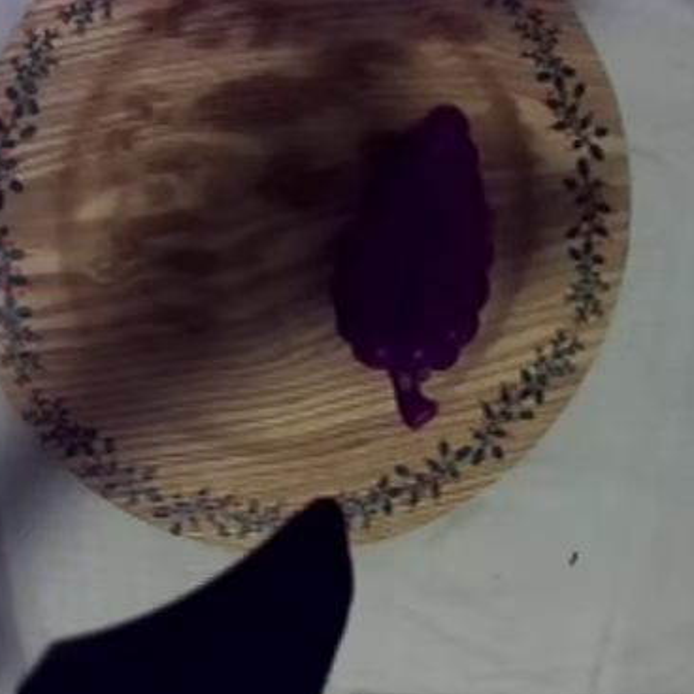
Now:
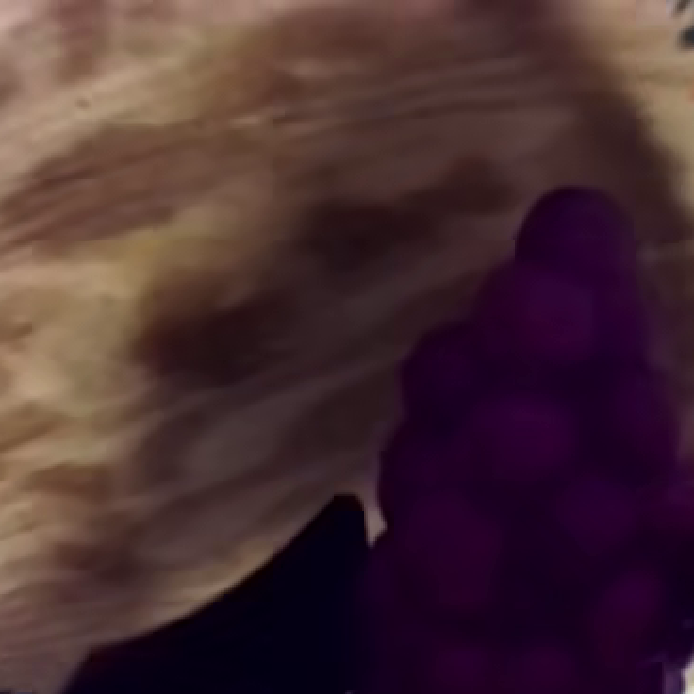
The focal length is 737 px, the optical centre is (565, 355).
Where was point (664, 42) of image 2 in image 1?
[531, 76]
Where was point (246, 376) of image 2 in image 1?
[312, 208]
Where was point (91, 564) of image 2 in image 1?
[182, 321]
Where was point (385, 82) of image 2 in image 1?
[408, 77]
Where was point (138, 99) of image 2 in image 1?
[291, 61]
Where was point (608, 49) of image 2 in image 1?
[506, 77]
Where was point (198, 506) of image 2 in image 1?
[264, 283]
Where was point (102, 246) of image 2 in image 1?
[253, 128]
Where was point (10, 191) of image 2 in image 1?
[207, 91]
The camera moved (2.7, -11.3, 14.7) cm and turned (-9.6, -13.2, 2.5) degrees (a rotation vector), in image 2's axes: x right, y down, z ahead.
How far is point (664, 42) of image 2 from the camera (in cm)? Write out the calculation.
Same point in image 1: (531, 76)
Lens distortion: too large to triangulate
Estimated depth ≈ 13.3 cm
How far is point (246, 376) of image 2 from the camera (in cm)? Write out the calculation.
Same point in image 1: (312, 208)
Lens distortion: too large to triangulate
Estimated depth ≈ 14.9 cm
